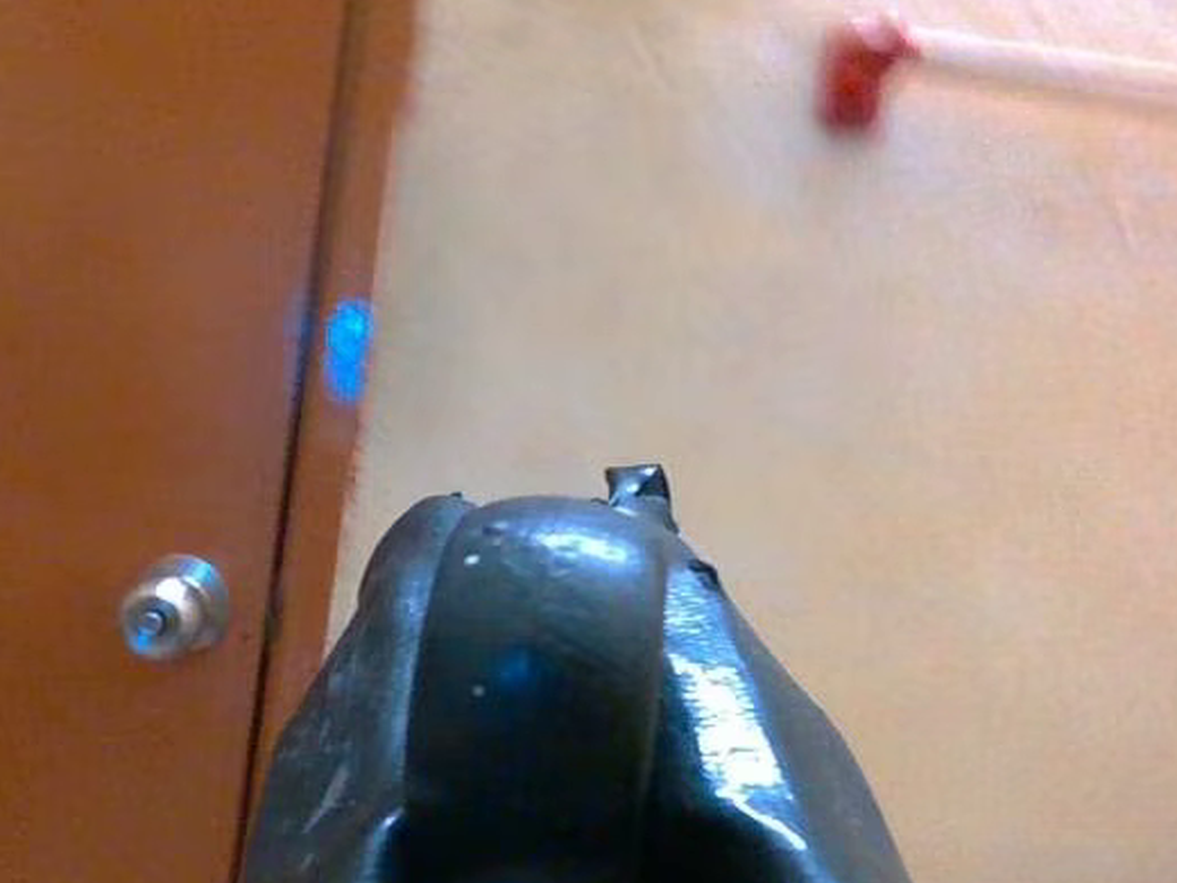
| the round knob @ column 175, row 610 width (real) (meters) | 0.069 |
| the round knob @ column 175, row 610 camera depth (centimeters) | 57.0 |
